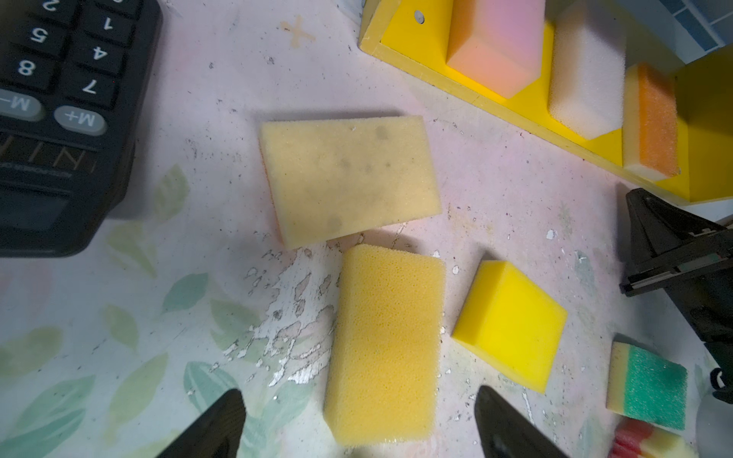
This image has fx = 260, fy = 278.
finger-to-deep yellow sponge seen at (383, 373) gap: 7cm
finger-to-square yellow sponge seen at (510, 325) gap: 16cm
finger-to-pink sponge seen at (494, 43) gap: 24cm
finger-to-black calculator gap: 19cm
